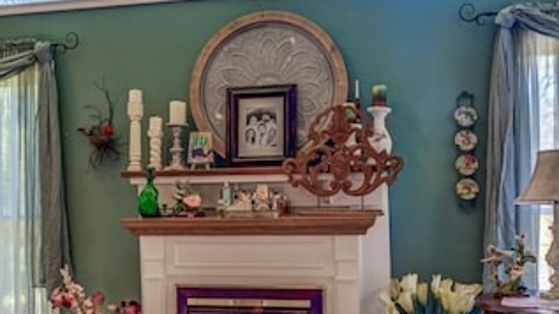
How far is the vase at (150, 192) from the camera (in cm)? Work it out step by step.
Edge pixels: (148, 167), (148, 217)
Physical span ≈ 28.4 cm
Apparent span = 217 - 167 = 50 px
Focal length ≈ 610 px
Depth = focal length × physical span / apparent span = 610 × 28.4 / 50 = 346.5 cm
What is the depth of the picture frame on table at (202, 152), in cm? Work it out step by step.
Edge pixels: (200, 131), (200, 168)
Physical span ≈ 21.7 cm
Apparent span = 168 - 131 = 37 px
Depth = focal length × physical span / apparent span = 610 × 21.7 / 37 = 357.8 cm
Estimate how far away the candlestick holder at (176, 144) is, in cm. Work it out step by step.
Edge pixels: (177, 125), (175, 170)
Physical span ≈ 27.2 cm
Apparent span = √((177 - 175)² + (170 - 125)²) = 45 px
Depth = focal length × physical span / apparent span = 610 × 27.2 / 45 = 368.7 cm
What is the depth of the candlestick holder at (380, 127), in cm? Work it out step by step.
Edge pixels: (379, 105), (381, 151)
Physical span ≈ 25.1 cm
Apparent span = √((381 - 379)² + (151 - 105)²) = 46 px
Depth = focal length × physical span / apparent span = 610 × 25.1 / 46 = 332.8 cm
